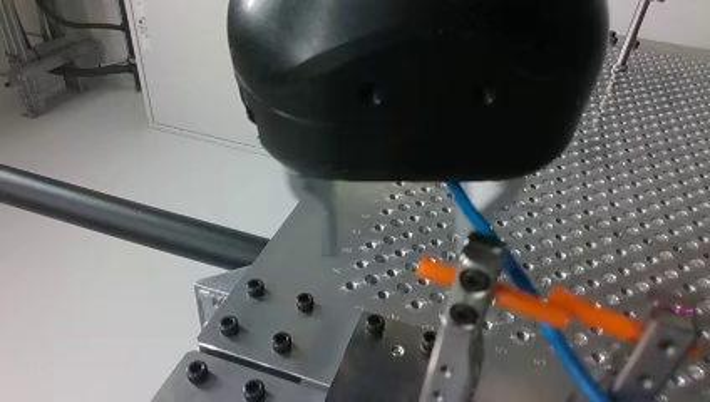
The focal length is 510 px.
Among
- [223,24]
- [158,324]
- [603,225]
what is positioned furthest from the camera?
[223,24]

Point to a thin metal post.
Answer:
(459, 335)

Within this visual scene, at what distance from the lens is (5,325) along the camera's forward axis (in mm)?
1095

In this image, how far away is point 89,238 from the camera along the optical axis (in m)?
1.322

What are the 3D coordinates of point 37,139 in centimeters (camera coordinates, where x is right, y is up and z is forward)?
(-104.2, 23.4, 165.5)

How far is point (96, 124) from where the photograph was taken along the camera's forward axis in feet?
5.760

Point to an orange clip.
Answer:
[523,302]

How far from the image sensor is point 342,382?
0.809 feet

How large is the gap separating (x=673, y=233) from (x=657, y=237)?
0.051 ft

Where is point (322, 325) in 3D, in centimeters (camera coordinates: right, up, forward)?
(-2.0, -6.2, 27.9)

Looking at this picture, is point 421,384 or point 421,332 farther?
point 421,332

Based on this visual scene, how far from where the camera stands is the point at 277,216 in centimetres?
143.0

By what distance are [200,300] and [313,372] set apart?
4.23 inches

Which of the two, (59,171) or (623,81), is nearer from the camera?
(623,81)

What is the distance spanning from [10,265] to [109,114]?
0.750 m

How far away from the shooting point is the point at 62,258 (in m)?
1.258

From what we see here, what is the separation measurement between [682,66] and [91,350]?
1.161 metres

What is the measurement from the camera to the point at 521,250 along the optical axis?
0.344m

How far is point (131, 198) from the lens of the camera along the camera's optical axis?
1.451 m
